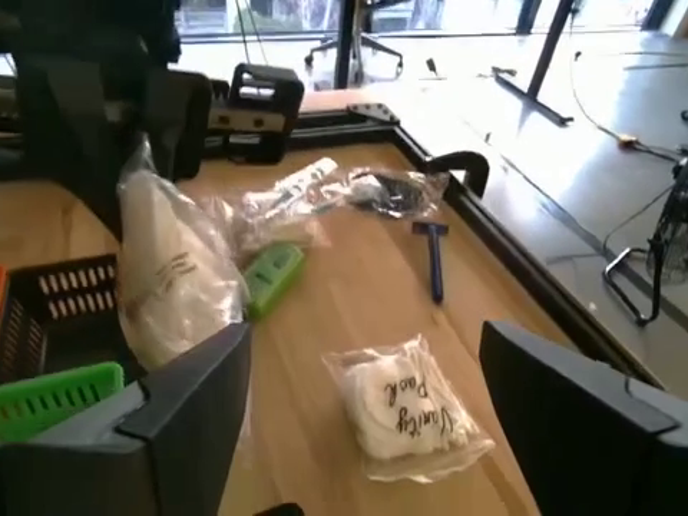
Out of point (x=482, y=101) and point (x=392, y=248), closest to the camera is point (x=392, y=248).
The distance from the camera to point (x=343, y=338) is 385 millimeters.
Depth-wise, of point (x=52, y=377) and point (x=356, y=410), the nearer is point (x=52, y=377).
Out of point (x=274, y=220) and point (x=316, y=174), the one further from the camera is point (x=316, y=174).
